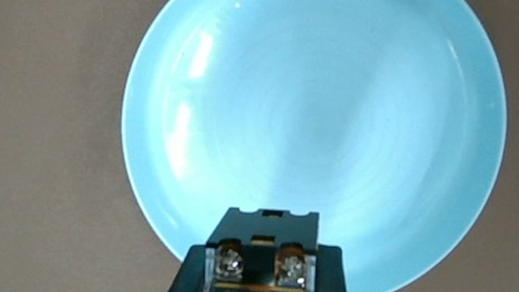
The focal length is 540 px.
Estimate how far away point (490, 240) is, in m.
0.29
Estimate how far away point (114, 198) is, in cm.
27.3
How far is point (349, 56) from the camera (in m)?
0.27
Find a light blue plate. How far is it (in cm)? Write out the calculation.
Position in the image: (317, 75)
Endpoints: (132, 67), (501, 149)
Apparent span = √((501 − 132)² + (149 − 67)²) = 378 px
Physical span ≈ 18.2 cm
Distance from the camera = focal length × physical span / apparent span = 540 × 18.2 / 378 = 26.0 cm
